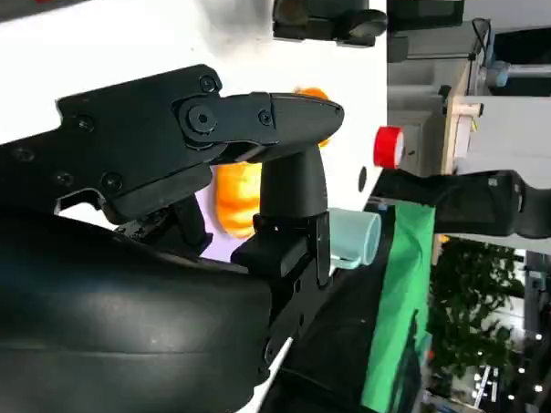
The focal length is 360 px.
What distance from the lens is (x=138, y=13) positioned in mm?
234

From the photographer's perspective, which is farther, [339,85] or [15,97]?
[339,85]

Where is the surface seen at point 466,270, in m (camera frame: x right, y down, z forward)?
(2.287, 0.766, 4.243)

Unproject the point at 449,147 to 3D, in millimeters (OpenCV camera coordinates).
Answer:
(887, -303, 1814)

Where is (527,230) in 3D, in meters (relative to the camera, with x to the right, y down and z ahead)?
(0.943, 0.089, 1.320)

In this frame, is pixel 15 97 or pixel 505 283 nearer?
pixel 15 97

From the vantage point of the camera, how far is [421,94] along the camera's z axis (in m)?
1.898

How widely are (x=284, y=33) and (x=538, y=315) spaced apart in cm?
528.8

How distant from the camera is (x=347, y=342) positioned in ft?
3.103

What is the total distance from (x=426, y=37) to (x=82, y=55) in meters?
2.302

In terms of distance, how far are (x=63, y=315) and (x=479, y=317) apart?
499.7 cm

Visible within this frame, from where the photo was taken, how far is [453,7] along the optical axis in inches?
38.40

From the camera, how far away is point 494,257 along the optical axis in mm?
4156

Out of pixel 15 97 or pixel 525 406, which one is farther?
pixel 525 406

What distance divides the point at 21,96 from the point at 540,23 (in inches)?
111.96

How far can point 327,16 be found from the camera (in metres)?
0.281

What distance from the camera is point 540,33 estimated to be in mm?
2180

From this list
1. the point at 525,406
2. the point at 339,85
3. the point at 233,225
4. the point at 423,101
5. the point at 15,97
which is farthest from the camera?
the point at 525,406

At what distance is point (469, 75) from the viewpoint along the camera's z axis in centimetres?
198.2

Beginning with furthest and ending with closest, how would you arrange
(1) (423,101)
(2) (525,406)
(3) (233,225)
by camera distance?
(2) (525,406), (1) (423,101), (3) (233,225)

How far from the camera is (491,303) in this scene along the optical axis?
416.8 centimetres

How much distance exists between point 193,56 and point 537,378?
5383mm

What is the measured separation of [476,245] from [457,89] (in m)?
3.008
